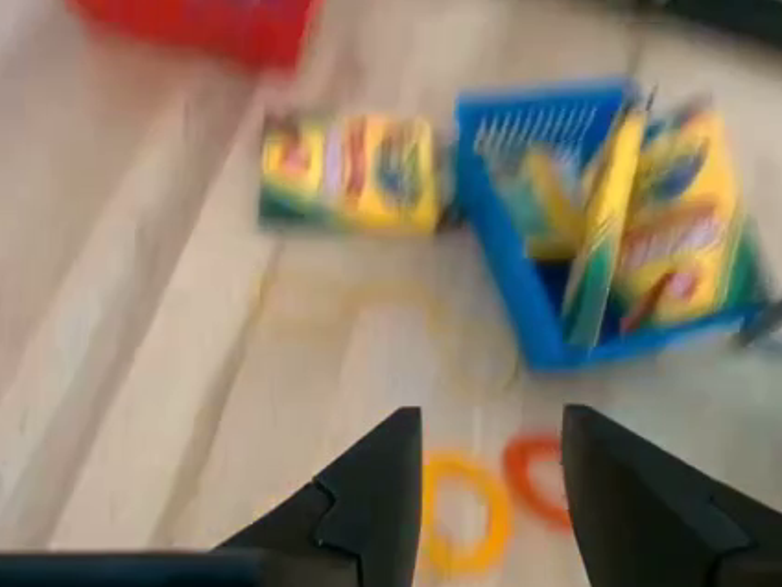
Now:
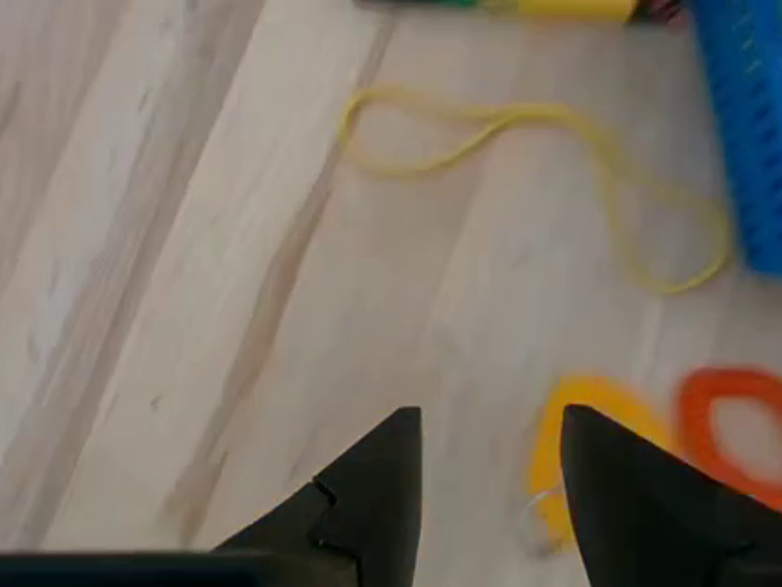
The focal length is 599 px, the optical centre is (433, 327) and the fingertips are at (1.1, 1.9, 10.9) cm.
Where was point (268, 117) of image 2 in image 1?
[198, 303]
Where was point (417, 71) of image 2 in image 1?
[302, 270]
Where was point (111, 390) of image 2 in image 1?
[72, 505]
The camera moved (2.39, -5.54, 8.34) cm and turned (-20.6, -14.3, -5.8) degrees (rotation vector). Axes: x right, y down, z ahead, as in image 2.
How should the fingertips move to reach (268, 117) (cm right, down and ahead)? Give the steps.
Same point in image 1: (198, 303)
Lens distortion: small
Without the rotation = (198, 303) rotated by (20.6, 14.3, 5.8) degrees = (361, 65)
Parallax in x = 361 - 268 = 93 px
Pixels from centre = 361 - 433 = -72 px
Depth = (focal length * move right - pixels from centre * move ahead) / parallax = (599 * 2.39 - (-72) * 8.34) / 93 = (1431.61 - (-600.48)) / 93 = 2032.09 / 93 = 21.9 cm
Right of the camera = (x - centre x) * depth / focal length = (268 - 433) * 21.9 / 599 = -6.0 cm
Down from the camera = (y - centre y) * depth / focal length = (117 - 327) * 21.9 / 599 = -7.7 cm
From the fingertips = (right, down, depth) - fingertips = (-6.0, -7.7, 21.9) - (1.1, 1.9, 10.9) = (-7.1, -9.6, 11.0) cm
Between the fingers? no
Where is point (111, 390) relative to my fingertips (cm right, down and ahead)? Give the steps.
Same point in image 1: (72, 505)
Lens distortion: small
Without the rotation = (72, 505) rotated by (20.6, 14.3, 5.8) degrees = (257, 252)
Parallax in x = 257 - 111 = 146 px
Pixels from centre = 257 - 433 = -176 px
Depth = (focal length * move right - pixels from centre * move ahead) / parallax = (599 * 2.39 - (-176) * 8.34) / 146 = (1431.61 - (-1467.84)) / 146 = 2899.45 / 146 = 19.9 cm
Right of the camera = (x - centre x) * depth / focal length = (111 - 433) * 19.9 / 599 = -10.7 cm
Down from the camera = (y - centre y) * depth / focal length = (390 - 327) * 19.9 / 599 = 2.1 cm
From the fingertips = (right, down, depth) - fingertips = (-10.7, 2.1, 19.9) - (1.1, 1.9, 10.9) = (-11.8, 0.2, 9.0) cm
Between the fingers? no
